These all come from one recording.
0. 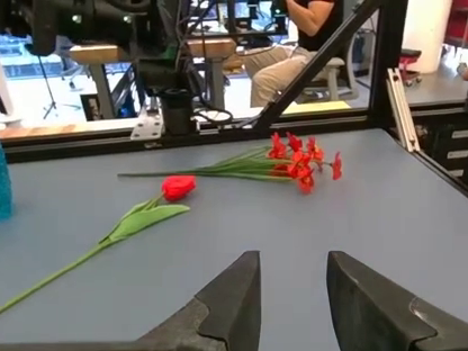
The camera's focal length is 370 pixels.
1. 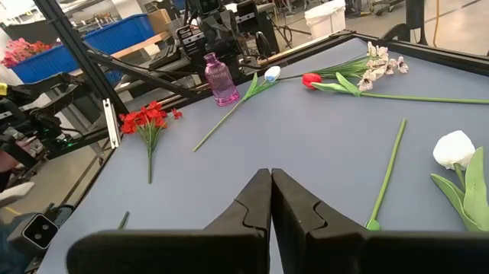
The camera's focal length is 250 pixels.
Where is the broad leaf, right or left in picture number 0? Left.
